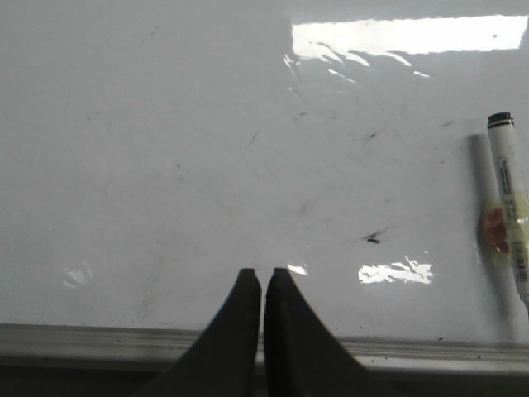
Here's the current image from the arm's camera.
How far must I translate sideways so my jaws align with the marker, in inches?
=> 6.0 in right
How far does the TCP still need to travel forward to reach the level of the marker, in inches?
=> ~6.1 in
How much higher or lower than the tool line is the marker, as seen by the wrist camera, in inches?
=> 0.3 in up
